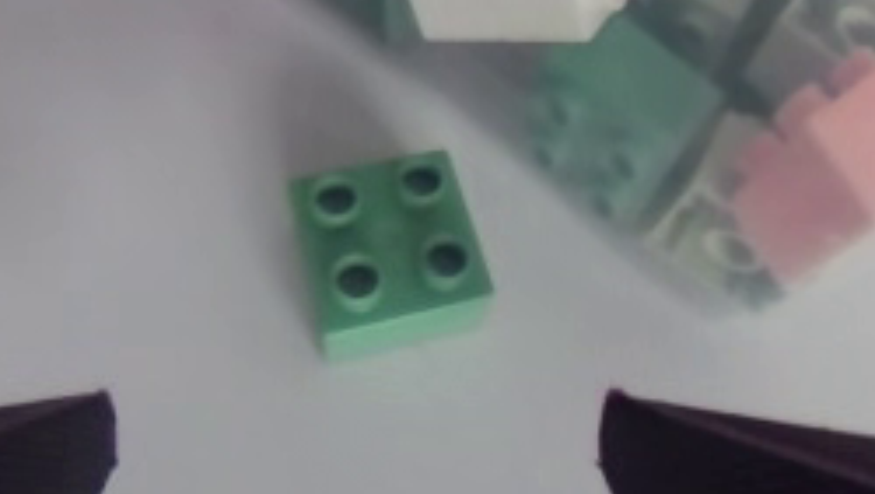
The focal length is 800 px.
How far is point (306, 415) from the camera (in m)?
0.15
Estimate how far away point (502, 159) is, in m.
0.17
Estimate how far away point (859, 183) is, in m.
0.10
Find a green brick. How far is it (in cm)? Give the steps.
Pixel: (386, 236)
Opposite edges: (305, 273), (473, 236)
Span in the image = sqrt((473 - 305)^2 + (273 - 236)^2) = 172 px
Real span: about 3.0 cm
Distance from the camera = focal length * real span / span in the image = 800 * 3.0 / 172 = 14.0 cm
